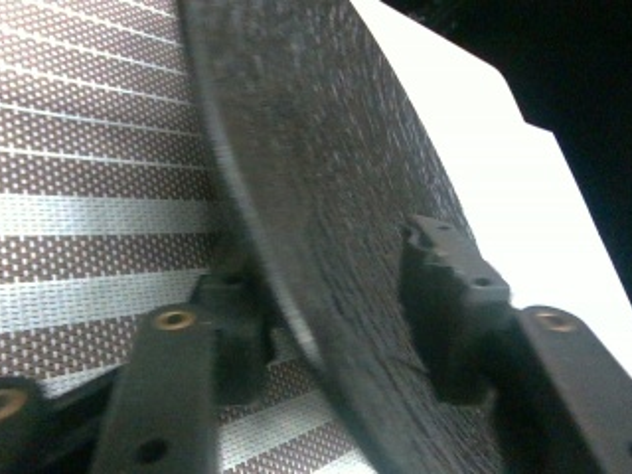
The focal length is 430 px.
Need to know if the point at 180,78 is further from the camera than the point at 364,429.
yes
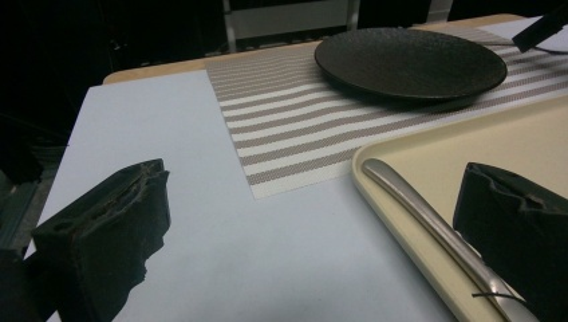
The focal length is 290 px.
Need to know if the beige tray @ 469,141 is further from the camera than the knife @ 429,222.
yes
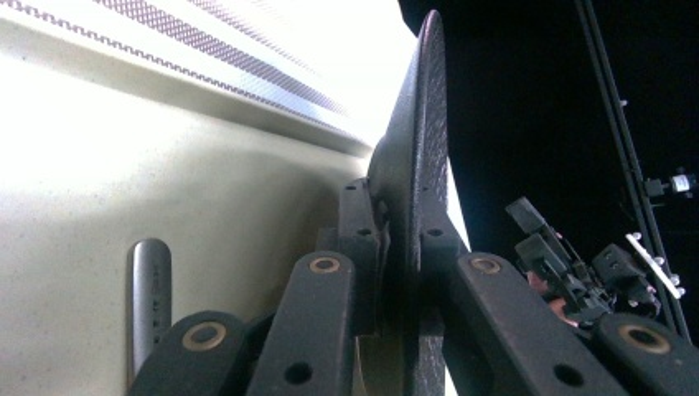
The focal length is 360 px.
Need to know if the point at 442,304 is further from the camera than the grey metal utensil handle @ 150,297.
no
